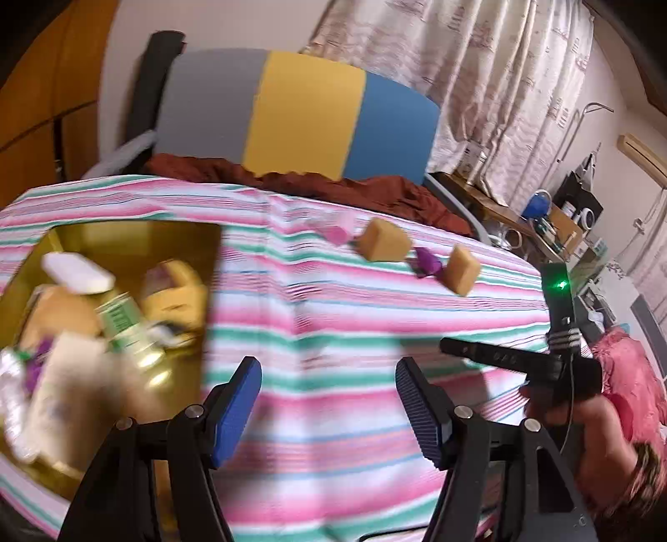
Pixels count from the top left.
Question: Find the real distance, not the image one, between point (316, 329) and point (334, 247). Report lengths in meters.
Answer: 0.152 m

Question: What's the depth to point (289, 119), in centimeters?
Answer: 76.1 cm

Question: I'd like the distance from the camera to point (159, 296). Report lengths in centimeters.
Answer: 17.6 cm

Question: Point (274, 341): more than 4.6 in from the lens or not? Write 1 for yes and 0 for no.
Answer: 1

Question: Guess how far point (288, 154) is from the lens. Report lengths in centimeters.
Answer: 84.2 cm

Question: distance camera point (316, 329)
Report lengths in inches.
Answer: 10.1 in

